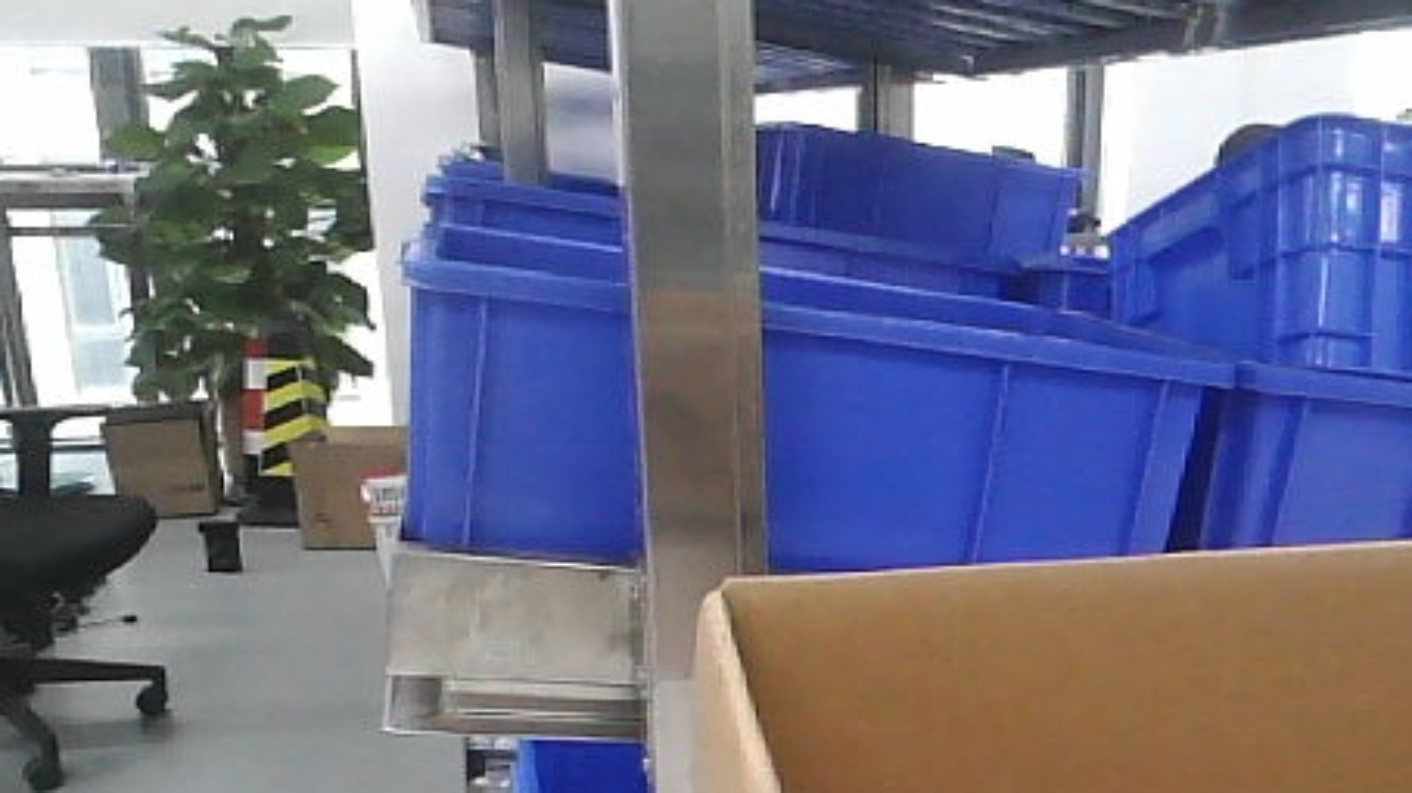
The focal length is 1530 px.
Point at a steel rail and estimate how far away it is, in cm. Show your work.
Location: (514, 645)
Endpoints: (511, 736), (514, 558)
Span in the image = sqrt((514 - 511)**2 + (736 - 558)**2) = 178 px
Actual span ~ 9.9 cm
Distance = focal length * actual span / span in the image = 1530 * 9.9 / 178 = 85.1 cm
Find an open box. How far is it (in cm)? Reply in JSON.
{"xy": [1382, 788], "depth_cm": 51.6}
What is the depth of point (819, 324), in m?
0.836
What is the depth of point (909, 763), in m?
0.481
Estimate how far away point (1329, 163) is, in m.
0.937
